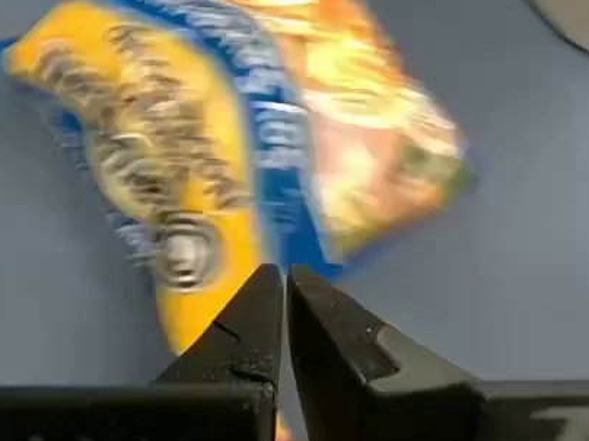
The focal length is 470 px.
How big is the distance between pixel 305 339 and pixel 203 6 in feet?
0.358

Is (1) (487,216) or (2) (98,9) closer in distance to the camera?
(2) (98,9)

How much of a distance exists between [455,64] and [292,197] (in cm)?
9.7

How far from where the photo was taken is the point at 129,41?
14.2 cm

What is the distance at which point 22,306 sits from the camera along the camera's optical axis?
0.526ft

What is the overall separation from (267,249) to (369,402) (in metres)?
0.083

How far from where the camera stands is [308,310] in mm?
84

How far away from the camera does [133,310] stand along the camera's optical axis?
6.47 inches

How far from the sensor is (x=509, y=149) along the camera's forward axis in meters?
0.187

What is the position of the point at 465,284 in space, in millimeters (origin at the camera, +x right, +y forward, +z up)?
(61, 178, -23)

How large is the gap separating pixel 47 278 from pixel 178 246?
0.061 metres

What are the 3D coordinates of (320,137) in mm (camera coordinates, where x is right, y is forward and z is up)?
(7, 142, 25)

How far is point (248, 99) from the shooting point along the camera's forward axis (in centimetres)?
13.9

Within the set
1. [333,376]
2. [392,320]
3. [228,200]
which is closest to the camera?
[333,376]

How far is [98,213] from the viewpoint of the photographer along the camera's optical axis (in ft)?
0.550

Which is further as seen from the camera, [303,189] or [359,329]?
[303,189]

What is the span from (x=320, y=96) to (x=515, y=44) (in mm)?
99

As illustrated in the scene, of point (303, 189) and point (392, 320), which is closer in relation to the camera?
point (303, 189)

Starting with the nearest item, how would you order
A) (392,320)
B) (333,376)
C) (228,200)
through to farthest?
(333,376) → (228,200) → (392,320)

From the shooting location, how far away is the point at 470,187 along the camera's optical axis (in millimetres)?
183

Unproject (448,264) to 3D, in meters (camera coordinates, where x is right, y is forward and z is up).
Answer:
(0.055, 0.178, -0.016)

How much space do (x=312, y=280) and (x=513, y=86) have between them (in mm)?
139

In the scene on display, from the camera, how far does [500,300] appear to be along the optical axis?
17.8 cm
